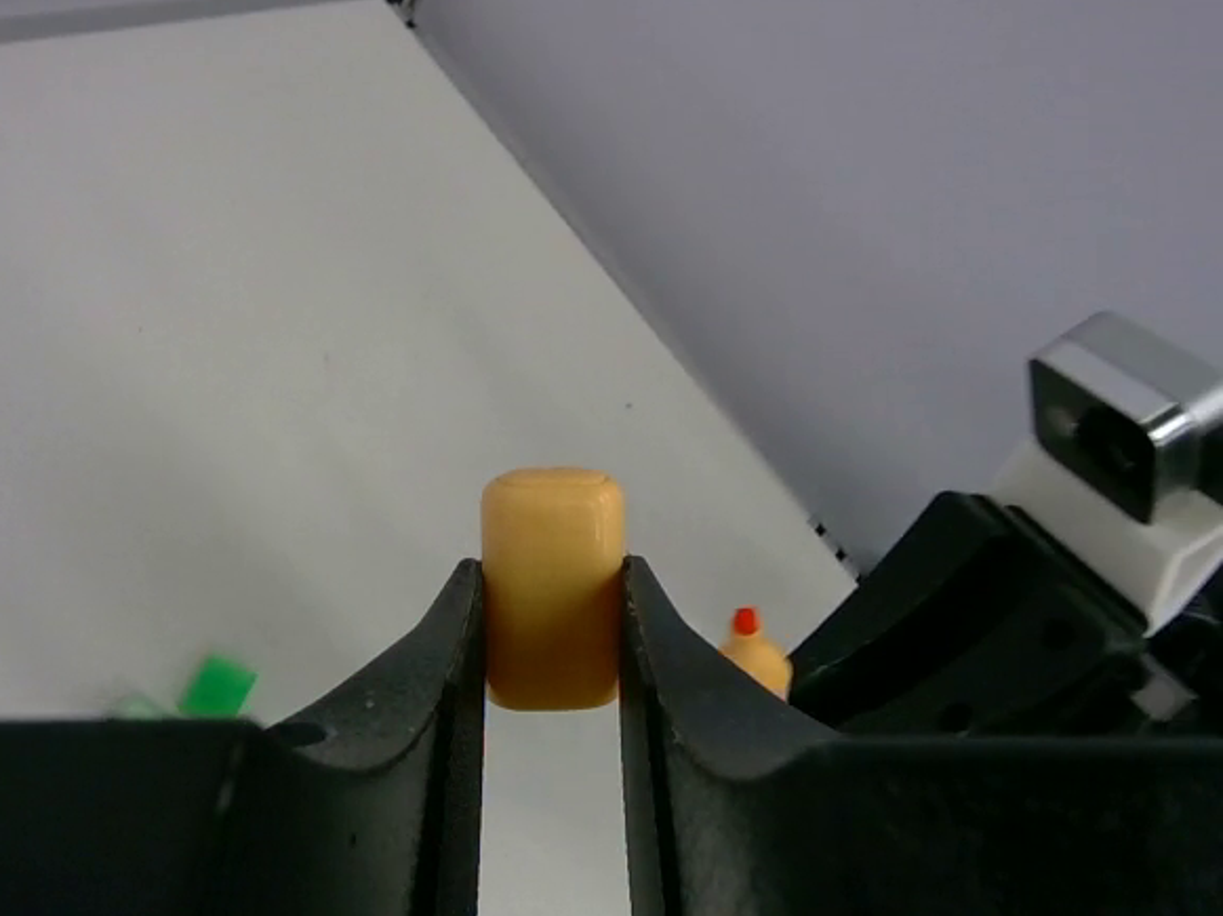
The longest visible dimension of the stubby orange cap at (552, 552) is 4 centimeters.
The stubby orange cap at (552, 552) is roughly 2 centimeters across.
